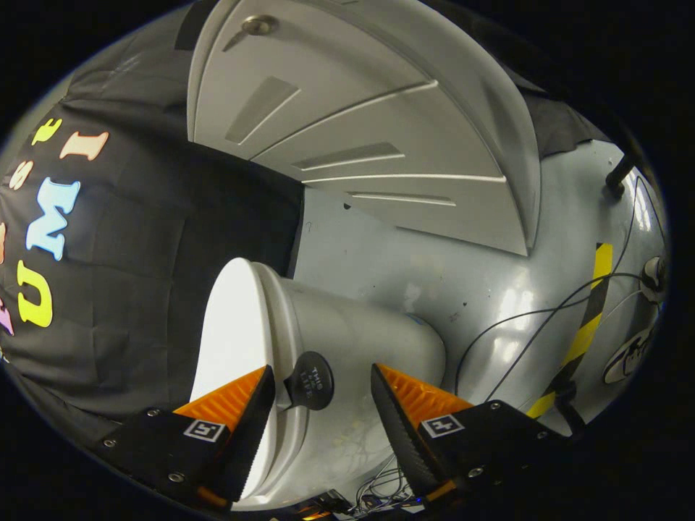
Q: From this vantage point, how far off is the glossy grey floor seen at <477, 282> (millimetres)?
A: 476
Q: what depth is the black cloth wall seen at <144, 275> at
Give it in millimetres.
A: 678
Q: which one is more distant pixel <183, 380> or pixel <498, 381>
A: pixel <183, 380>
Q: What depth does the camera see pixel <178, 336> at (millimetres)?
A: 769
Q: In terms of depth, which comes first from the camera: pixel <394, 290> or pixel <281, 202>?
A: pixel <394, 290>
